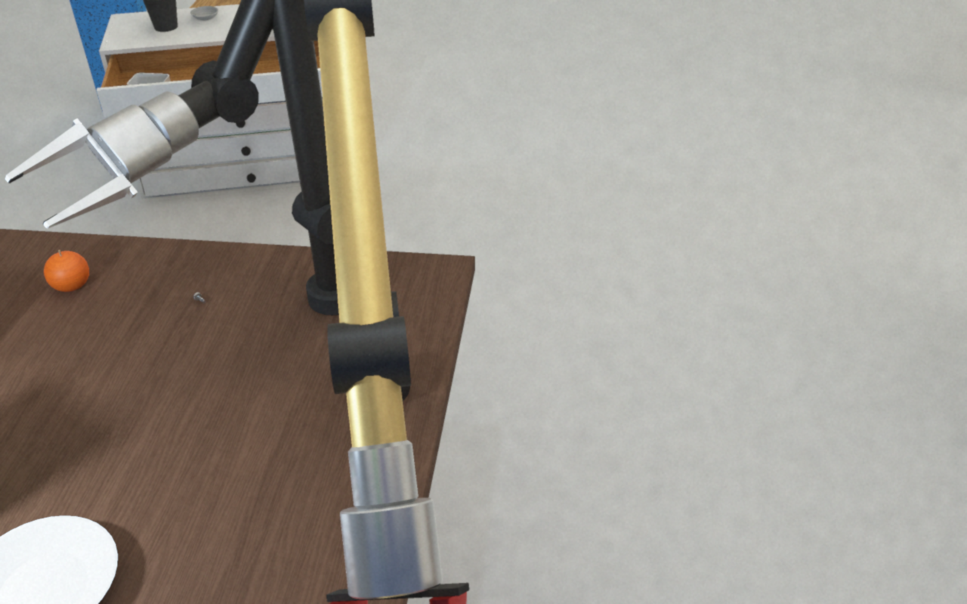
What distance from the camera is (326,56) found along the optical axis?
83.1 cm

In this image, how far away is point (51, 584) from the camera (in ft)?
3.352

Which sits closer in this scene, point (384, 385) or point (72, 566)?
point (384, 385)

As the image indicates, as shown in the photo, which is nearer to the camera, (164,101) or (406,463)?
(406,463)

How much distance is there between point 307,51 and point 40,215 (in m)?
1.941

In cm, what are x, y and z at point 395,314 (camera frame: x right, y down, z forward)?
(-10.7, 1.5, 114.7)

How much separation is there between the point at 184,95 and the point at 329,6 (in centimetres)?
36.7

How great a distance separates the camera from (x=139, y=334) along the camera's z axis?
4.429ft

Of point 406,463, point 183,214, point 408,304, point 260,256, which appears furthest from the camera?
point 183,214

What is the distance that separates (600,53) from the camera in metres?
3.567

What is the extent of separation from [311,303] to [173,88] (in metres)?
1.285

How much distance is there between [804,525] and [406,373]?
1378 mm

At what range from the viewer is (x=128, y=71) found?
2.618 m

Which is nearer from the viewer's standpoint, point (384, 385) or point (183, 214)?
point (384, 385)

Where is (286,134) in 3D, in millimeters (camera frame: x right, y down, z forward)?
(-575, -491, 2754)

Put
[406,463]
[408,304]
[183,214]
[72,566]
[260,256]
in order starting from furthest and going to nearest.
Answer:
[183,214]
[260,256]
[408,304]
[72,566]
[406,463]

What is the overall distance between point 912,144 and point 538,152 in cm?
119.5

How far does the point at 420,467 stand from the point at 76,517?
1.296 feet

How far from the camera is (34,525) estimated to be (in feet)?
3.485

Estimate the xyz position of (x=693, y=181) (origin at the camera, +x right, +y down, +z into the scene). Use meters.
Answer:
(0.634, -0.364, 2.848)

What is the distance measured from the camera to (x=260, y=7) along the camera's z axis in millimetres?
1094

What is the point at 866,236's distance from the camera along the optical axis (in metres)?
2.612

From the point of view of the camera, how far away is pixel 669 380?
217.6cm
